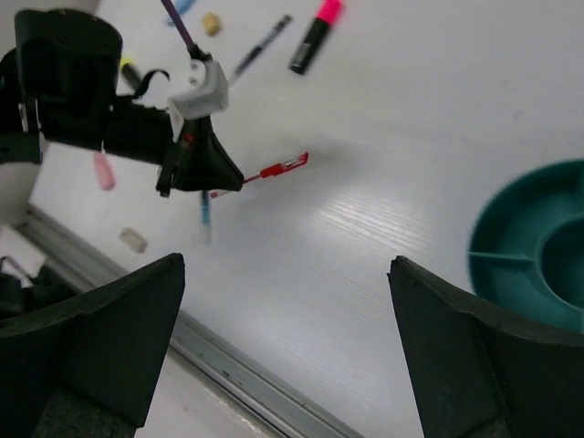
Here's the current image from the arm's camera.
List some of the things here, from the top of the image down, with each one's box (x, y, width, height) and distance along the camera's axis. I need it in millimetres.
pink highlighter: [289, 0, 54, 75], 461 mm
beige eraser: [202, 13, 20, 23], 563 mm
green divided tray: [469, 161, 115, 172], 312 mm
beige eraser: [120, 228, 28, 26], 586 mm

